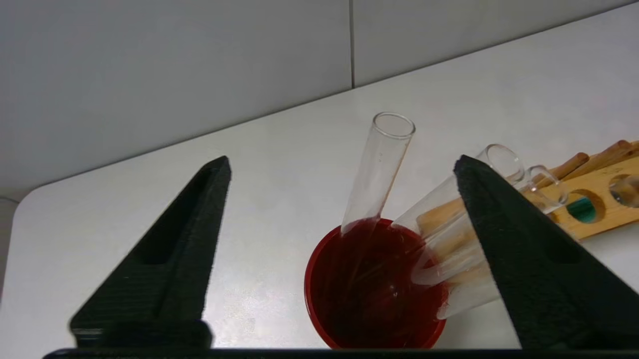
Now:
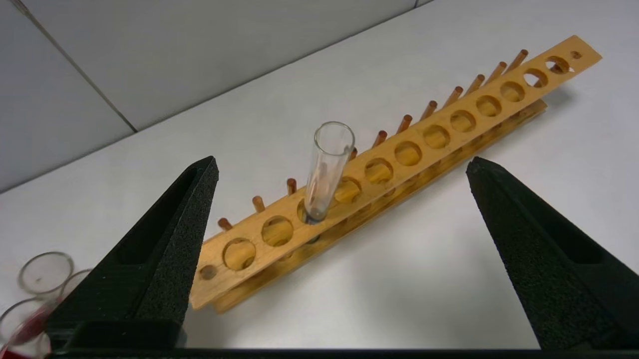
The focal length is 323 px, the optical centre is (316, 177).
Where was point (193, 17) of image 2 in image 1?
out of view
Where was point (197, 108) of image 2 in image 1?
[417, 72]
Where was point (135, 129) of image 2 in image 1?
[354, 85]
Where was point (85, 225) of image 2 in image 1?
[306, 168]
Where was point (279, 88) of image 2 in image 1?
[508, 62]
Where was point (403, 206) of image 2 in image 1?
out of view
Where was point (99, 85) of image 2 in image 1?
[357, 30]
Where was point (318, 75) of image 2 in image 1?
[555, 53]
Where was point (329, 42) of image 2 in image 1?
[570, 18]
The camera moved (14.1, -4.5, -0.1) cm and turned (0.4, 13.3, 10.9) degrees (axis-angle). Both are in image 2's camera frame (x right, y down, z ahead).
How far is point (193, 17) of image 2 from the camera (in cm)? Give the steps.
Same point in image 1: out of view, so can't triangulate
Estimated depth ~ 28.5 cm
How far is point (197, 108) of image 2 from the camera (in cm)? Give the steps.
Same point in image 1: (417, 72)
Lens distortion: small
With the camera's turn undone = (417, 72) rotated by (-0.4, -13.3, -10.9) degrees = (319, 69)
Shift in x = 319 - 197 = 122 px
Pixels from centre = 319 - 316 = 3 px
Depth = (focal length * move right - pixels from centre * move ahead) / shift = (323 * 14.1 - 3 * (-0.1)) / 122 = (4554.3 - (-0.3)) / 122 = 4554.6 / 122 = 37.3 cm
